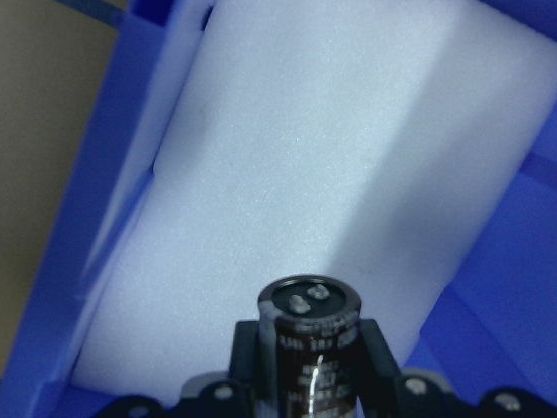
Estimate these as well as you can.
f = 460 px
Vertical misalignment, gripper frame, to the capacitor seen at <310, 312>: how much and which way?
up: 1.0 inches
